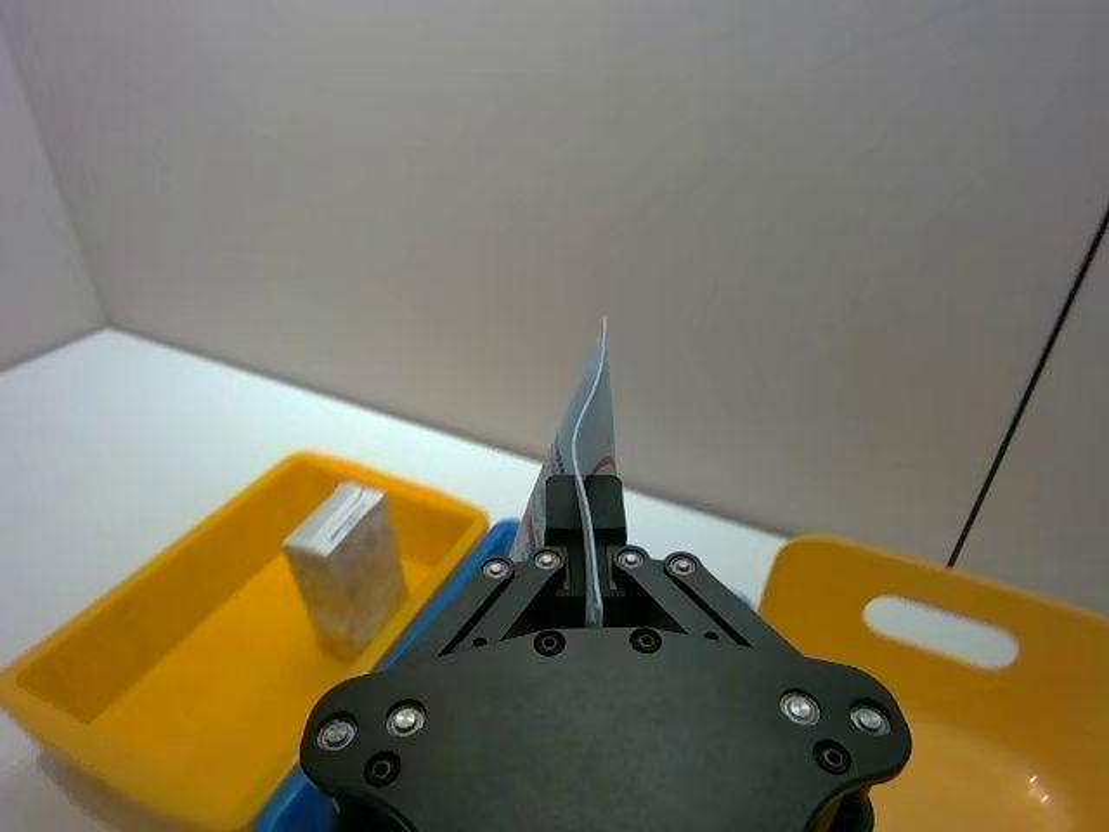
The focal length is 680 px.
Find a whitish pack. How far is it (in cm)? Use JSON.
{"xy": [352, 557], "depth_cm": 40.3}
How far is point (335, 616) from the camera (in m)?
0.414
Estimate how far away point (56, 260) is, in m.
0.755
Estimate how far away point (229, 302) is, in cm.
68.9
